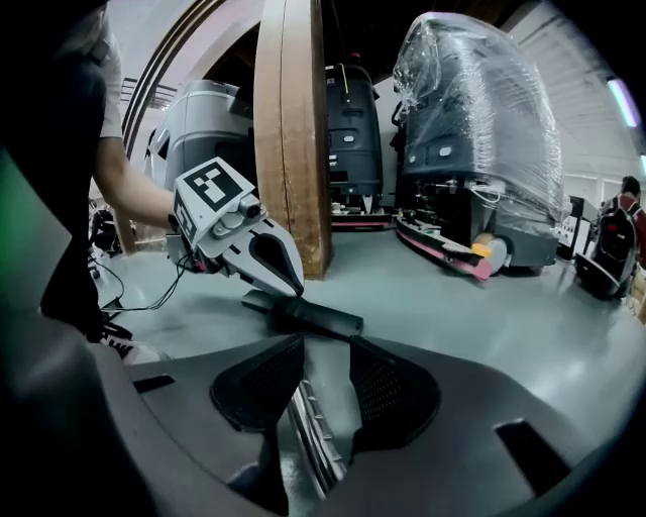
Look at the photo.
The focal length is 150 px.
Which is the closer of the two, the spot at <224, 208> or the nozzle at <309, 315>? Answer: spot at <224, 208>
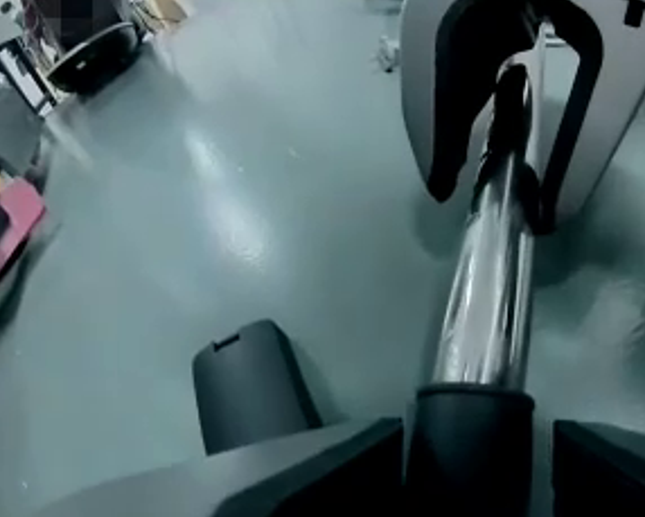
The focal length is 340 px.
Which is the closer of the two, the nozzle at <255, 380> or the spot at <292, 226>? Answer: nozzle at <255, 380>
